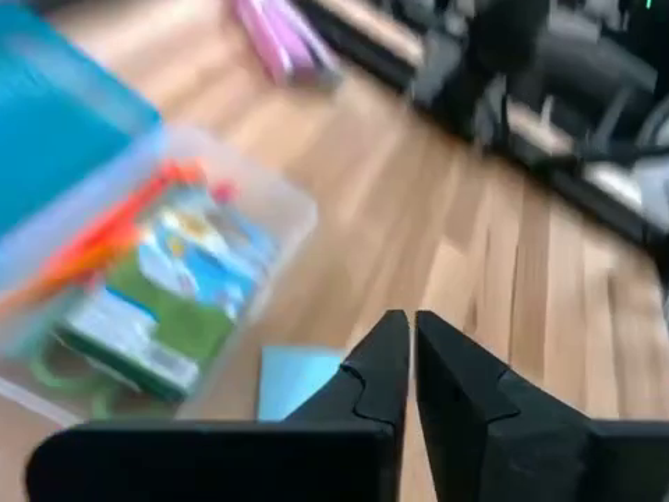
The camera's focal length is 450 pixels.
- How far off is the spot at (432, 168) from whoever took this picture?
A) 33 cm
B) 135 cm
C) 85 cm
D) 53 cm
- D)
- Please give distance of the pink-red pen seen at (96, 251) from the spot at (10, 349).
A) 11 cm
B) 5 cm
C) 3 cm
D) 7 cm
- D)
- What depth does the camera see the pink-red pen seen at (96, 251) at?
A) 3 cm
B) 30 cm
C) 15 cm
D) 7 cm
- B)
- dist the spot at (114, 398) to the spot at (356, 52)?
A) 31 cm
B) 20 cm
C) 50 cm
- C)
